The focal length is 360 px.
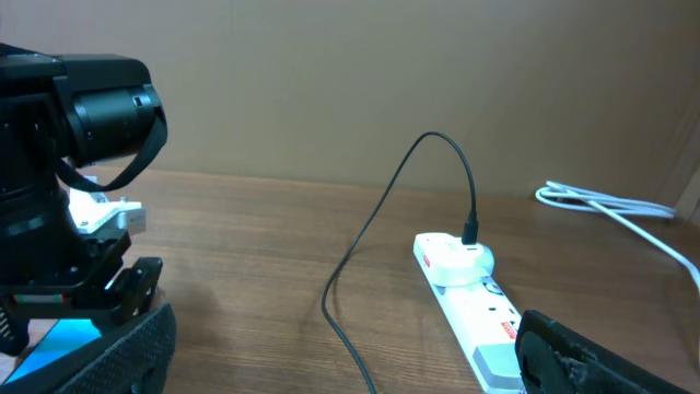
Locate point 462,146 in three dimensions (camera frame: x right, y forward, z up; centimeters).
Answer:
(20.3, 62.3, 8.7)

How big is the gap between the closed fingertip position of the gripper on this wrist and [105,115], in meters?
0.20

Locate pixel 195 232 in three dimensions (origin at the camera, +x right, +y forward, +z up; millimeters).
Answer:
(-199, 466, -48)

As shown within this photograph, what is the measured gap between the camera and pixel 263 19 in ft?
1.80

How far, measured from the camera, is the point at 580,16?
20.88 inches

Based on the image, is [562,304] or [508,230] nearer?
[562,304]

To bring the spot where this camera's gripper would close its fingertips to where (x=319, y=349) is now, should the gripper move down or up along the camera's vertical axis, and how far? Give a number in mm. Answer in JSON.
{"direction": "down", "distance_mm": 100}

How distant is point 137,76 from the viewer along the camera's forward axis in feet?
0.77

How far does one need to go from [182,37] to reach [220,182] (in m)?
0.24

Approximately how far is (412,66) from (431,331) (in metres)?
0.41

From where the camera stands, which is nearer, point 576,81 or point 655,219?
point 576,81

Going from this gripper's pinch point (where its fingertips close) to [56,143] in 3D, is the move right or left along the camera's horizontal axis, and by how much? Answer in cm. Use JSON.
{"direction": "left", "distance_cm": 16.8}

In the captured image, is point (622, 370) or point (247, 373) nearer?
point (622, 370)

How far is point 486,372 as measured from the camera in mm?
280

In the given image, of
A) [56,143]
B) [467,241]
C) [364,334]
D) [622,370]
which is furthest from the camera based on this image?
[467,241]

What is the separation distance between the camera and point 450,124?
607 millimetres

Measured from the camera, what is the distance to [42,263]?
0.21m

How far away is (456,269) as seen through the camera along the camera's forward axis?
351 mm

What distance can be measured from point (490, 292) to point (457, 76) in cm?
36.6

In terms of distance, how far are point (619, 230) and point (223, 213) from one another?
2.004 feet

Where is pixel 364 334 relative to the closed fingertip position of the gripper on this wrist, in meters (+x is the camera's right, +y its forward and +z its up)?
(0.017, 0.235, -0.094)

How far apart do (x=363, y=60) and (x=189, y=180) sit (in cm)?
35.9

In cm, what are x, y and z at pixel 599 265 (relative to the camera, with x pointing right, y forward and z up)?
(33.1, 45.9, -9.1)

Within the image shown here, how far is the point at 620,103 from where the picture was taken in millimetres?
581

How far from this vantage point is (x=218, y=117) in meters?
0.62

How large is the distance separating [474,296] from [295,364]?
7.12 inches

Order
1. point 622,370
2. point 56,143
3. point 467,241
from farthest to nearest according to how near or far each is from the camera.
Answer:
point 467,241 > point 56,143 > point 622,370
